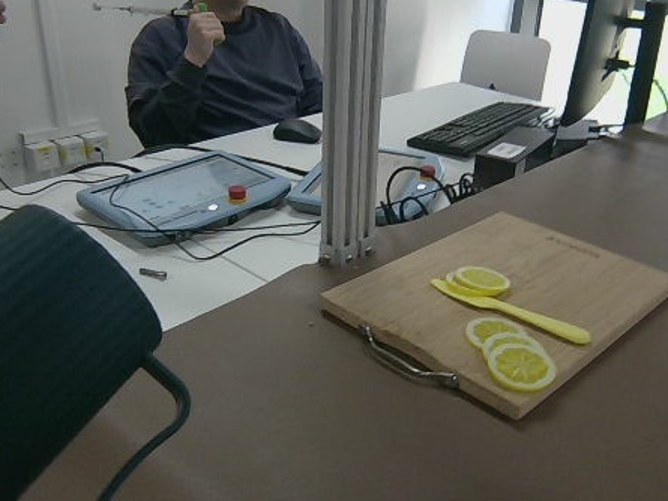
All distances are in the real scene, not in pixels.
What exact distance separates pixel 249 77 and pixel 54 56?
39.20 inches

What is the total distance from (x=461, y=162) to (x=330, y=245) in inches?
27.79

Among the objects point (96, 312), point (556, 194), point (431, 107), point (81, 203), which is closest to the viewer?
point (96, 312)

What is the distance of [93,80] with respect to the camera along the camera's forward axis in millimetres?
2549

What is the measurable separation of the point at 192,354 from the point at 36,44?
210.2 centimetres

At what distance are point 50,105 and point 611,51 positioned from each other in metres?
1.92

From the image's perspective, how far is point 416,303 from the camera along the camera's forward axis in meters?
0.70

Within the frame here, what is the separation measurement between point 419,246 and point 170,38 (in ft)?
3.77

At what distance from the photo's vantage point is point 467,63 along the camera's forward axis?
8.868 feet

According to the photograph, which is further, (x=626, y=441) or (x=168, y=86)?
(x=168, y=86)

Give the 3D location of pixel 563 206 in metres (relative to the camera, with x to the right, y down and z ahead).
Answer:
(0.325, -0.063, 0.976)

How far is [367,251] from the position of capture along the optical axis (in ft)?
2.65

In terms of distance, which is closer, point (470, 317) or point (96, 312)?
point (96, 312)

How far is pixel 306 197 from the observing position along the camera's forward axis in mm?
1170

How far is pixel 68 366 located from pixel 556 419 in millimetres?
442

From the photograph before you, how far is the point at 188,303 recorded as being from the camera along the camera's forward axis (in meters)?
0.91

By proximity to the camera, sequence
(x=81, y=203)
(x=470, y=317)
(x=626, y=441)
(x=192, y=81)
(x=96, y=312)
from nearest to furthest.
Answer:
(x=96, y=312) < (x=626, y=441) < (x=470, y=317) < (x=81, y=203) < (x=192, y=81)

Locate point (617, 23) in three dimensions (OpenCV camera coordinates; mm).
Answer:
(550, -441, 1332)

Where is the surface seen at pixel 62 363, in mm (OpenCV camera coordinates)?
(-91, 38, 239)

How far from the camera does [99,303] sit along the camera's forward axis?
0.25m

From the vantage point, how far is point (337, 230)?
77.1 cm

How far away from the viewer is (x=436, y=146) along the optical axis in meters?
1.46

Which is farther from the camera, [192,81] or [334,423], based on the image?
[192,81]
